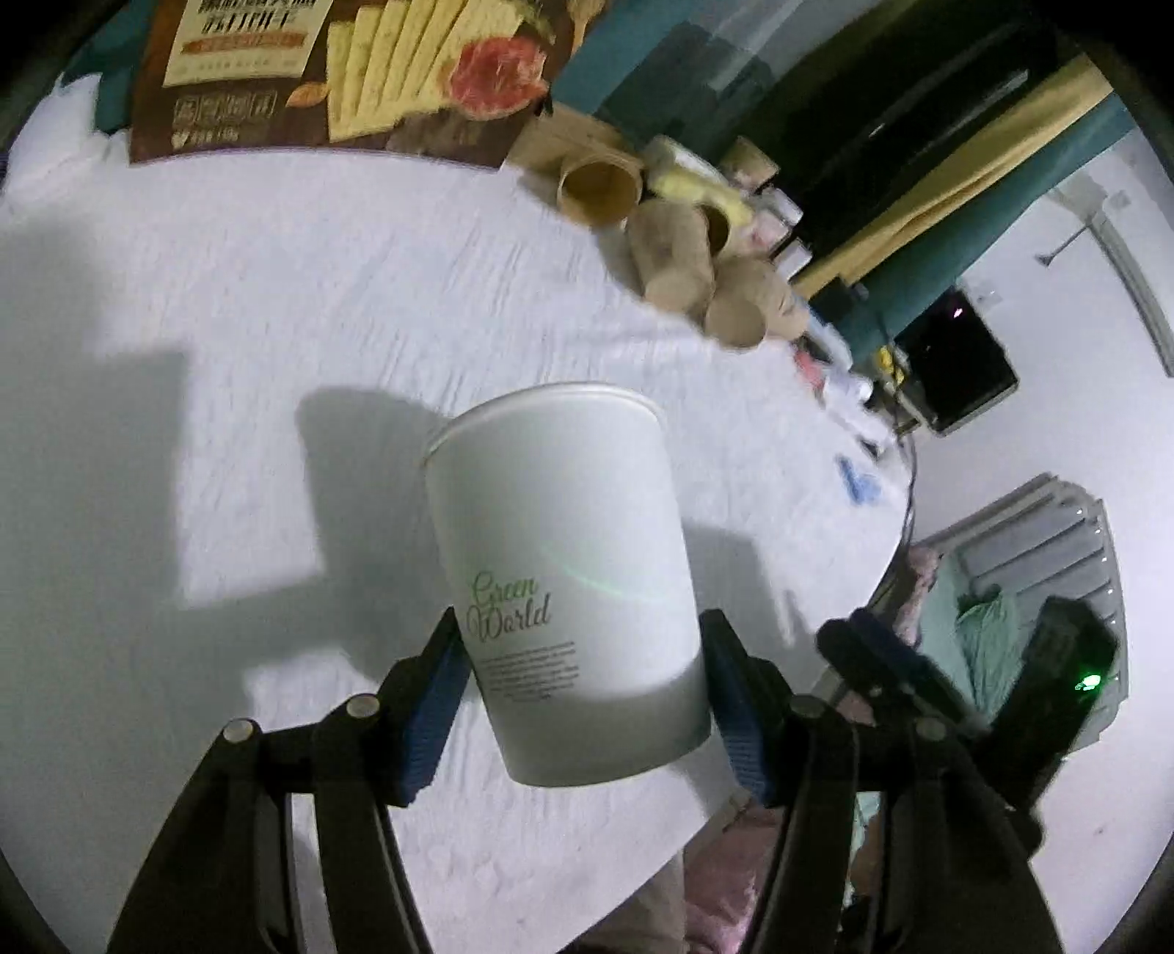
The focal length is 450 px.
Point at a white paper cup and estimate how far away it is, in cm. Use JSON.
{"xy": [552, 501], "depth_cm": 8.8}
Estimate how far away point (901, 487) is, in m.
0.494
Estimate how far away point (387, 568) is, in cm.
15.0
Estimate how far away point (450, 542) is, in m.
0.097
